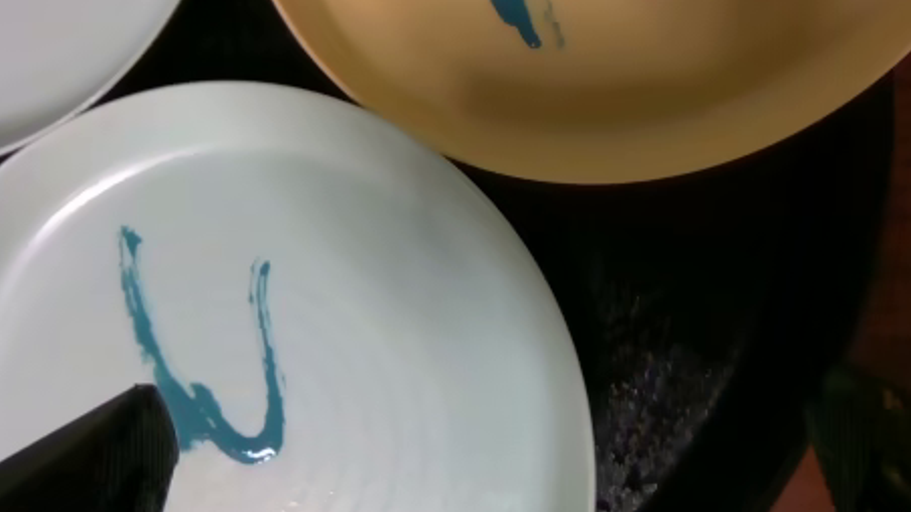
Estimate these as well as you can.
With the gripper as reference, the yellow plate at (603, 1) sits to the right.
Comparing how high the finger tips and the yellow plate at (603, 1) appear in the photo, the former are lower.
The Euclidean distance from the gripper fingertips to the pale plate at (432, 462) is 3 inches.
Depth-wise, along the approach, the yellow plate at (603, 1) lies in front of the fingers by 4 inches.
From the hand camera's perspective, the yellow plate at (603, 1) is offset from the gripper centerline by 2 inches up.
